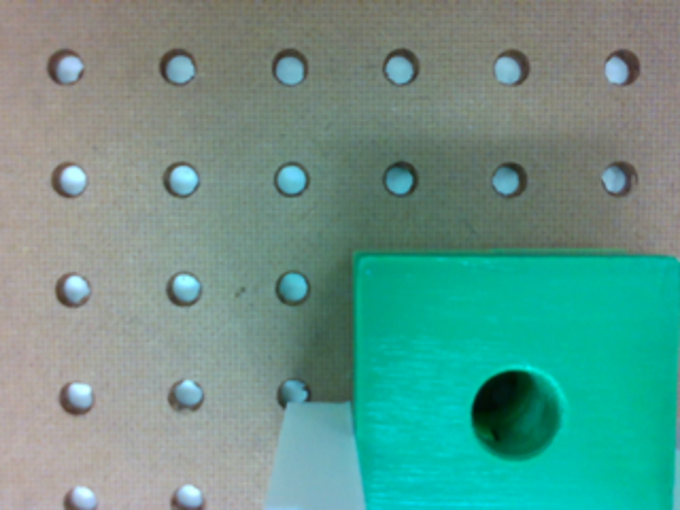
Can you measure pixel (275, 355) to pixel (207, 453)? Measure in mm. That's roughly 27 millimetres.
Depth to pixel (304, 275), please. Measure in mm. Maybe 147 millimetres.
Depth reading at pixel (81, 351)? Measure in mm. Roughly 147 millimetres from the viewpoint.
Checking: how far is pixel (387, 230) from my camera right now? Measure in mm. Depth: 146 millimetres.
